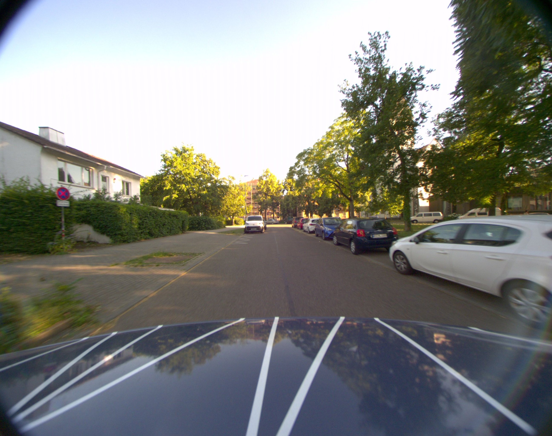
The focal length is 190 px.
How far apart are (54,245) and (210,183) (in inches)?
904

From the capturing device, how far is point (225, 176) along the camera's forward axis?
40249 millimetres

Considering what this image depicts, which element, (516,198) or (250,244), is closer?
(250,244)

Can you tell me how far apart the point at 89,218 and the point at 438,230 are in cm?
1583

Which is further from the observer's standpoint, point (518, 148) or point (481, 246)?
point (518, 148)

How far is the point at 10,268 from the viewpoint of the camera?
6.52m

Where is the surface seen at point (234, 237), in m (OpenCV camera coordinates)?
(-3.79, 1.49, 17.26)

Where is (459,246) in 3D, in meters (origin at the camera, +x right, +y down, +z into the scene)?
(3.43, 0.50, 3.64)

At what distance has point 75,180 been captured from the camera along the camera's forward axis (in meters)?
15.4

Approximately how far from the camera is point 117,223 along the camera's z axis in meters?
11.3

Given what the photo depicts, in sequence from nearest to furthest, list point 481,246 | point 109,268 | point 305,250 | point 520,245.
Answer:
point 520,245, point 481,246, point 109,268, point 305,250

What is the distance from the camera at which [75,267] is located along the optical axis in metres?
6.64

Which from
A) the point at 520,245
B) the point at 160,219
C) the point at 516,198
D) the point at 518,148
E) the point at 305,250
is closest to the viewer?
the point at 520,245

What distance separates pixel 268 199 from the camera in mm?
56586

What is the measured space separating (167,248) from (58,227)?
4.48 meters

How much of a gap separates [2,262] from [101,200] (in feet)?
22.8

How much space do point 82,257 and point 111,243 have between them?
3.26 meters

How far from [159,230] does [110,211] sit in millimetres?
4241

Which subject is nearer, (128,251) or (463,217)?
(128,251)

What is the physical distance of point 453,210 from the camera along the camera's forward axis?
4130 cm

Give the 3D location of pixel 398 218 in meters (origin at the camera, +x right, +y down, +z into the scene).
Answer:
(28.43, -0.50, 45.32)

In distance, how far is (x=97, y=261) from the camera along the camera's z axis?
754cm

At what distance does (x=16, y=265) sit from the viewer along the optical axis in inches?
272
